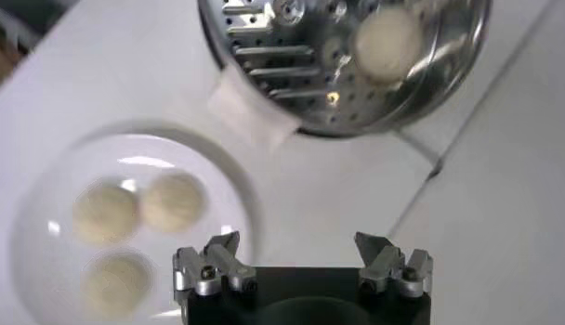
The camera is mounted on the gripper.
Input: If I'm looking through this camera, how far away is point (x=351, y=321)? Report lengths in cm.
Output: 12.2
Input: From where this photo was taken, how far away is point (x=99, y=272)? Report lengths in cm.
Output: 41.9
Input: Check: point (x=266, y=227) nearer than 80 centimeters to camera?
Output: Yep
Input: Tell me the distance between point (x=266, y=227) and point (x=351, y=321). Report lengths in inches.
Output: 13.7
